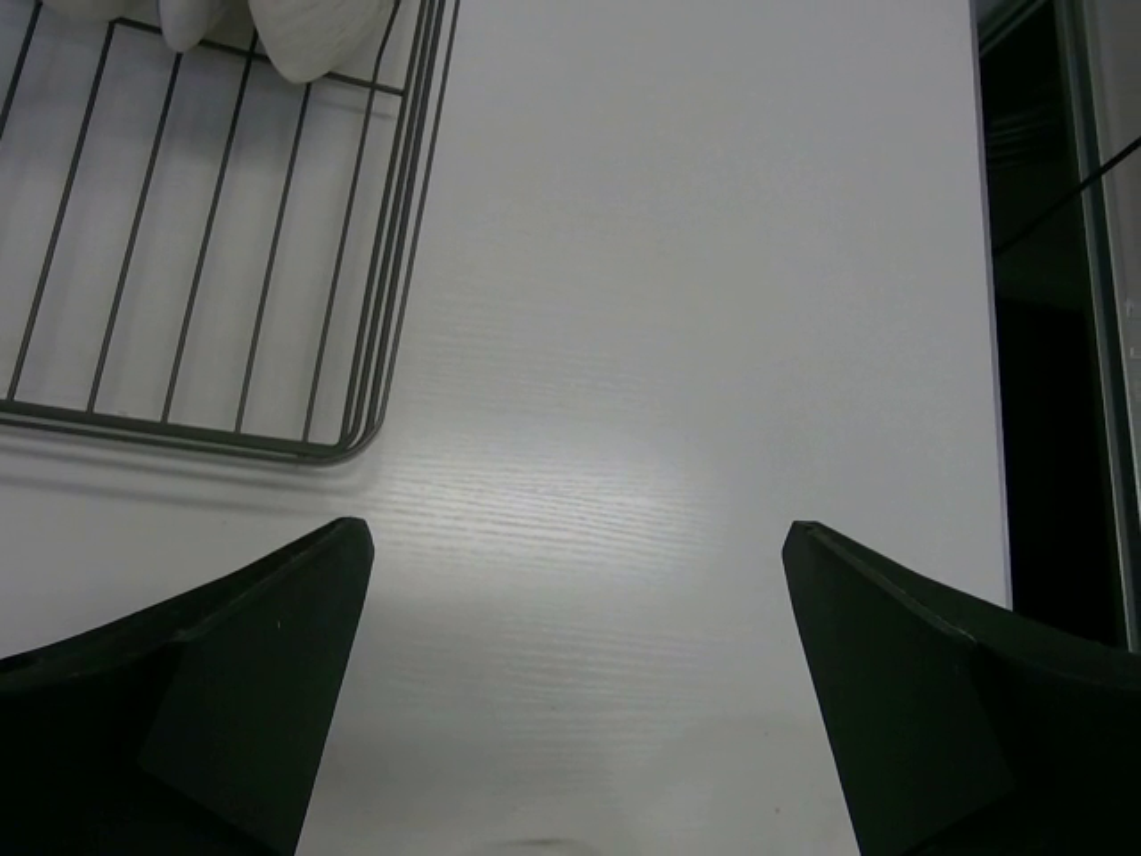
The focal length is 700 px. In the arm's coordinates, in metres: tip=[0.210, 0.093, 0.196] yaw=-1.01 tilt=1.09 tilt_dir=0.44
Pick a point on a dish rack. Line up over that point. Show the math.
Dish rack: pixel (211, 214)
Spot straight below the gripper: (479, 569)
Gap right in the image ≈ -0.137 m
Gap up in the image ≈ 0.170 m
Image right, in the arm's axes = (cos(yaw), sin(yaw)) = (cos(-1.01), sin(-1.01)) = (0.532, -0.847)
Image up, in the arm's axes = (-sin(yaw), cos(yaw)) = (0.847, 0.532)
Move = gap right · image right + gap up · image up = -0.137 · (0.532, -0.847) + 0.170 · (0.847, 0.532) = (0.071, 0.206) m
Target = tip + move = (0.210, 0.093) + (0.071, 0.206) = (0.281, 0.299) m
Length of the move = √(0.071² + 0.206²) = 0.218 m
Lined up to begin with (within 0.02 m)? 0.218 ≥ 0.02, so no
